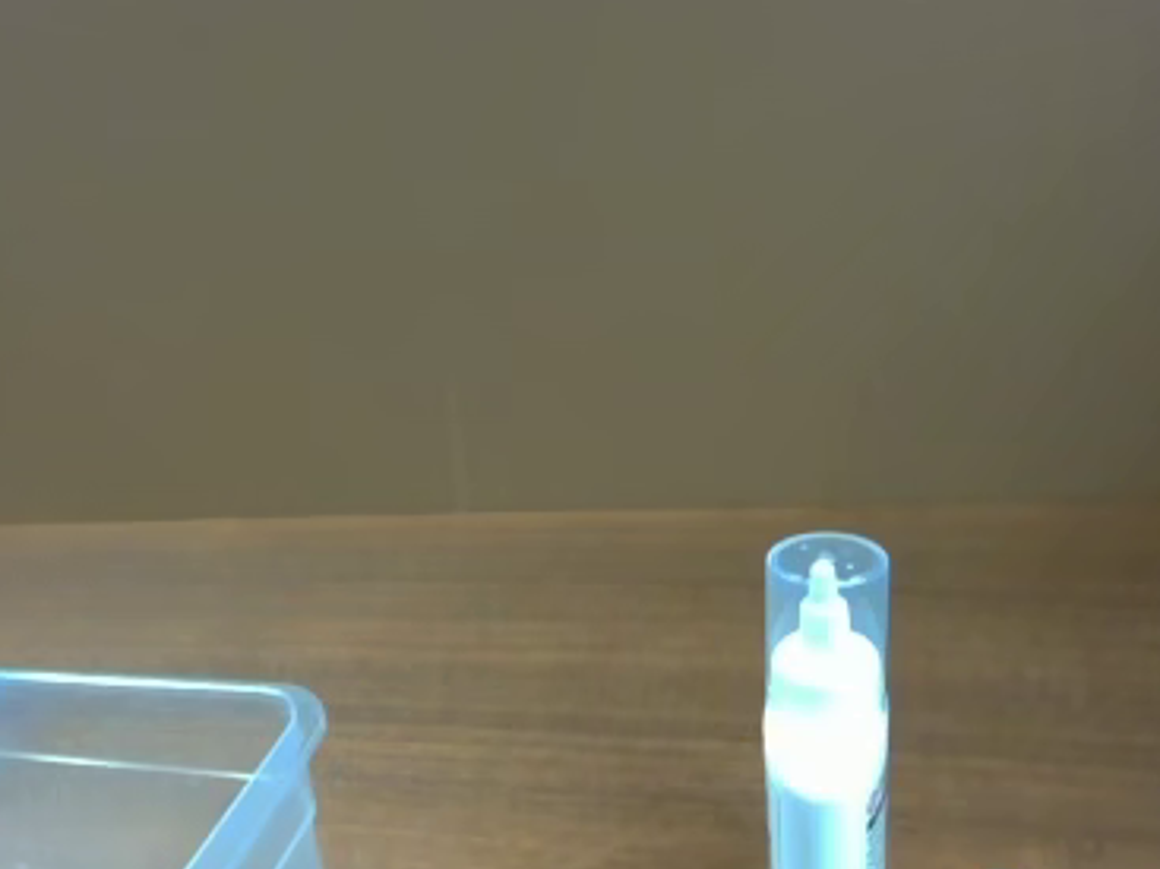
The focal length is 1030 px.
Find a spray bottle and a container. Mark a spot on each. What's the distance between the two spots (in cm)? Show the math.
Spray bottle: at (823, 567), depth ~ 25.0 cm
Container: at (109, 788), depth ~ 34.6 cm
Offset in the image plane ~ 22.5 cm
Depth offset = 34.6 - 25.0 = 9.6 cm
Straight-line distance = sqrt(offset in the image plane**2 + depth offset**2) = sqrt(22.5**2 + 9.6**2) = 24.5 cm
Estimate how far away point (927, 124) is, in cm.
51.3
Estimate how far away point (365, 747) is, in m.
0.452
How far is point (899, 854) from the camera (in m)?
0.353
